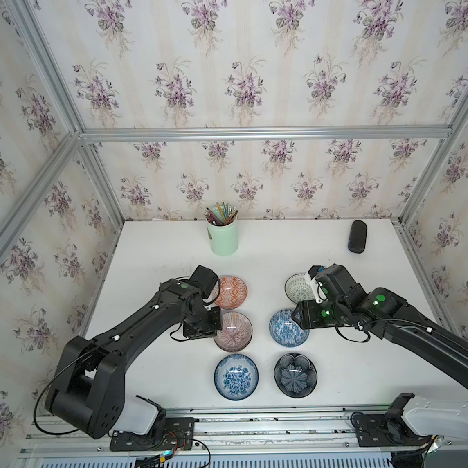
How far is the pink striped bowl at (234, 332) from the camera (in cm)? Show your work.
Real size ~ 11.4 cm
Endpoints: (228, 351), (241, 313)
Apparent size = sqrt((241 - 228)**2 + (351 - 313)**2) = 40 px
Focal length ~ 300 px
Distance from the camera = focal length * real size / apparent size = 300 * 11.4 / 40 = 85.5 cm
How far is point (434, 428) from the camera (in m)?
0.58
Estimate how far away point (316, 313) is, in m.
0.69
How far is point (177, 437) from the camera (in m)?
0.74
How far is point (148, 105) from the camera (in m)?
0.93
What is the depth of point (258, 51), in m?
0.82
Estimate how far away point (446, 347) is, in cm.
46.5
